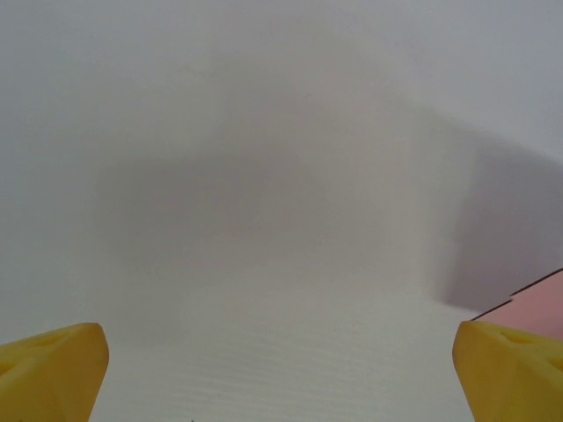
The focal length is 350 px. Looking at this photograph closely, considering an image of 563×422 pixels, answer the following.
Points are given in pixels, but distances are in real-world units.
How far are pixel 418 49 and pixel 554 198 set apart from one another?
5.61 inches

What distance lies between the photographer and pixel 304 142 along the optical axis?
0.633ft

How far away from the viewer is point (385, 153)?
20.7cm

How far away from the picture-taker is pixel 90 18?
0.171 metres

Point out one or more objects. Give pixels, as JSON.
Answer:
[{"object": "box", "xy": [538, 299]}]

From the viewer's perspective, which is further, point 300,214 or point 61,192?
point 300,214

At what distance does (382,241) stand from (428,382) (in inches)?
3.19

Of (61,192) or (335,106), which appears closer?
(61,192)

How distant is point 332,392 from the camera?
171mm

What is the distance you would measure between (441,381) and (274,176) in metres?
0.146

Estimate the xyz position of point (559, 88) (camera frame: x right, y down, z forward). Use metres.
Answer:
(0.218, -0.095, 0.265)

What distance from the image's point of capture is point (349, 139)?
0.202m

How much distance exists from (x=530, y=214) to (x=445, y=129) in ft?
0.274

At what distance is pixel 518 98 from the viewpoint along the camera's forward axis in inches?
9.84

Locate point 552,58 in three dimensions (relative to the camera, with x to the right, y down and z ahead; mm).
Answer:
(217, -120, 270)

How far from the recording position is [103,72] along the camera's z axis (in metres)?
0.168

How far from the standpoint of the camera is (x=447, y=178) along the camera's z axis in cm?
21.7

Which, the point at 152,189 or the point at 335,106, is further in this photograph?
the point at 335,106
